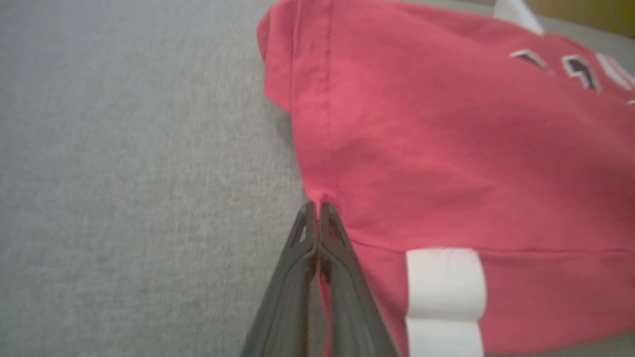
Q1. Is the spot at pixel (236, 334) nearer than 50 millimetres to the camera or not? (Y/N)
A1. N

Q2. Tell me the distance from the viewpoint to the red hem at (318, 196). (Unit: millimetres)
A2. ~108 millimetres

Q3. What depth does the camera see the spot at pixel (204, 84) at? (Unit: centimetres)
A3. ~14.8 centimetres

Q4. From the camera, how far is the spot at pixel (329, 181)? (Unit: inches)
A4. ~4.4 inches

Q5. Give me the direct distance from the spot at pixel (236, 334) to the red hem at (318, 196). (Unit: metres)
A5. ~0.063 metres

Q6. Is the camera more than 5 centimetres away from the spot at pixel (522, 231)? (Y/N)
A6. Y

